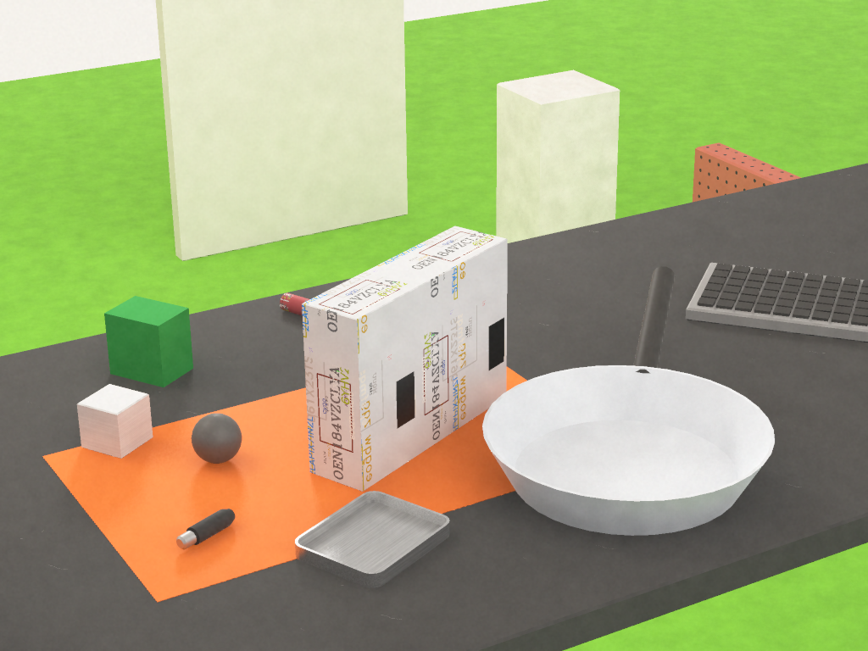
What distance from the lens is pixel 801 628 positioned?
9.280ft

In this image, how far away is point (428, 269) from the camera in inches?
56.07

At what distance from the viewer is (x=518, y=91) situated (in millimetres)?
3708

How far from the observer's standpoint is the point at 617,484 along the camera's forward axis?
139.6 centimetres

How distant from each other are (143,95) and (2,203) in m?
1.075

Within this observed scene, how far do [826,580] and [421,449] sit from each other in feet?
5.559

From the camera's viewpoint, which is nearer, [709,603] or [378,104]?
[709,603]

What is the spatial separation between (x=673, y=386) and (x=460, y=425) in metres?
0.191

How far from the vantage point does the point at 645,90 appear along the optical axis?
18.744ft

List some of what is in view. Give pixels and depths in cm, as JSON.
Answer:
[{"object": "plug", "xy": [206, 528], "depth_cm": 132.4}, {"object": "ball", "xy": [216, 438], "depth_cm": 141.9}]

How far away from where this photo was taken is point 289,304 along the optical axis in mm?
1724

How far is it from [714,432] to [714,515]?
13.1cm

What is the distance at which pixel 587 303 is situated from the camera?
1749 mm

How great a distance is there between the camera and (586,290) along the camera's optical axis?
1780 mm

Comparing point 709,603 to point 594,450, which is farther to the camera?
point 709,603

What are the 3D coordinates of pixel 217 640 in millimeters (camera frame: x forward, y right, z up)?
(1208, -155, -225)

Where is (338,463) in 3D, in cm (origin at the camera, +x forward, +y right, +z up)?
(140.2, -7.9, -11.4)

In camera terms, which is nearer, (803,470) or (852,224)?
(803,470)
